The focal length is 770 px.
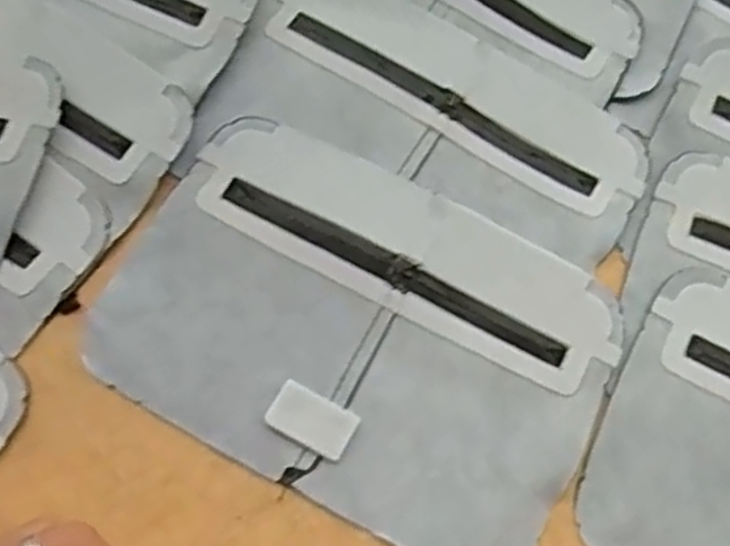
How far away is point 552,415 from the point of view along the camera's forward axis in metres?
0.304

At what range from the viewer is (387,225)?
1.059 ft

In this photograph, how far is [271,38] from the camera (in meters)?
0.351

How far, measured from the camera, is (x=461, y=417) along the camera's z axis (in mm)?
302

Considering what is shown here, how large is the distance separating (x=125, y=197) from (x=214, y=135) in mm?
45

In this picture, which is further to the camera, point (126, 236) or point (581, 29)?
point (581, 29)

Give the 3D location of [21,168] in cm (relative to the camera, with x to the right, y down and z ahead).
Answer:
(-14.0, -4.3, 32.3)

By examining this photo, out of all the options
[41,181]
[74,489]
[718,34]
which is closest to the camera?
[74,489]

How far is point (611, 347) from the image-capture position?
31.1 centimetres

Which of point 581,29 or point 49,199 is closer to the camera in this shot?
point 49,199

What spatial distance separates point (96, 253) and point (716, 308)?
25.8 cm

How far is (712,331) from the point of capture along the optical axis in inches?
12.41

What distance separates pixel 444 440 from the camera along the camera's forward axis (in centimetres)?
30.0

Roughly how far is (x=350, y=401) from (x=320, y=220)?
0.076 m

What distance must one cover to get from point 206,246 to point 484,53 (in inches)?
6.07

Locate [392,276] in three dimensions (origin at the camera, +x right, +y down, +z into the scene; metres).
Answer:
(0.012, 0.002, 0.318)

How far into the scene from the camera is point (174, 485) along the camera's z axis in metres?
0.294

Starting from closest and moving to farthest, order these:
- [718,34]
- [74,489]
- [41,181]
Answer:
[74,489], [41,181], [718,34]

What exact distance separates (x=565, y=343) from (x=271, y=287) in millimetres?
122

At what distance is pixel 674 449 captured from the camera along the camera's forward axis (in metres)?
0.301

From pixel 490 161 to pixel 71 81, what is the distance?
7.27 inches

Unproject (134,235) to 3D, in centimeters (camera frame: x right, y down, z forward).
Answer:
(-9.5, -1.6, 32.3)

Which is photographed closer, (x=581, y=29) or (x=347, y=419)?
(x=347, y=419)
